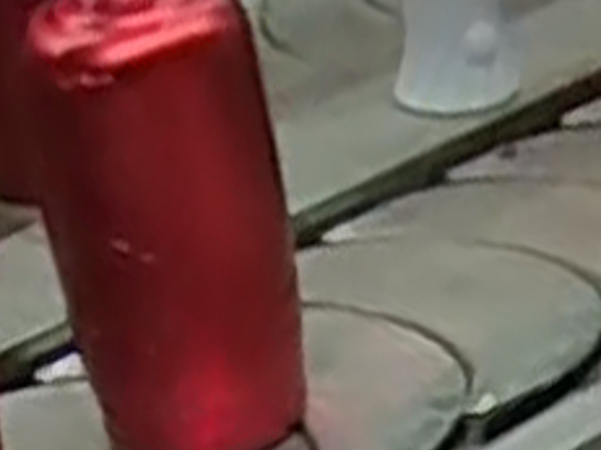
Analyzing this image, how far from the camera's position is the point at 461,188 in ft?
3.016

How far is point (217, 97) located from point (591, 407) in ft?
0.564

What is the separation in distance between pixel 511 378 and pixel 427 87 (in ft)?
0.922

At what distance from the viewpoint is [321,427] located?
74.1cm

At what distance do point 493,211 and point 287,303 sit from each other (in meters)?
0.205

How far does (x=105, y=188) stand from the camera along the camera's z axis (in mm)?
666

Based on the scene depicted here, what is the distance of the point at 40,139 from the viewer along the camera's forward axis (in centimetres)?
67.4

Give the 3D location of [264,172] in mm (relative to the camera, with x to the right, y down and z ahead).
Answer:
(-13, -18, 698)

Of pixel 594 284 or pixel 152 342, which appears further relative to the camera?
pixel 594 284

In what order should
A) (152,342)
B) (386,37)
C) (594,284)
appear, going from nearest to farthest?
(152,342)
(594,284)
(386,37)

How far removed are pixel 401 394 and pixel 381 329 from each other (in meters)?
0.063

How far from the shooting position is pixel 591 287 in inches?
31.42

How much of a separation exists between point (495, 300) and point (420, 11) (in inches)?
8.96

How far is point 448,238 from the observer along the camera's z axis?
86.5 cm

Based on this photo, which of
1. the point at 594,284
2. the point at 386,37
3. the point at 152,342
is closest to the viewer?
the point at 152,342

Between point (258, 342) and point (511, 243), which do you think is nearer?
point (258, 342)

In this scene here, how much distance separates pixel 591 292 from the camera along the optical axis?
0.793 meters

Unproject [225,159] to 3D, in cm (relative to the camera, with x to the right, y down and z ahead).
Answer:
(-2.6, -2.2, 68.0)

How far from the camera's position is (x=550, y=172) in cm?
92.7

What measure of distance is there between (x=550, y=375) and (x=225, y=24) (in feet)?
0.598

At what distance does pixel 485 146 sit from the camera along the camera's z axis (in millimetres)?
952

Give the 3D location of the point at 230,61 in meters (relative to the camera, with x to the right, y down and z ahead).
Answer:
(-0.024, -0.057, 0.686)

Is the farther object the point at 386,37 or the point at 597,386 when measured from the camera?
the point at 386,37
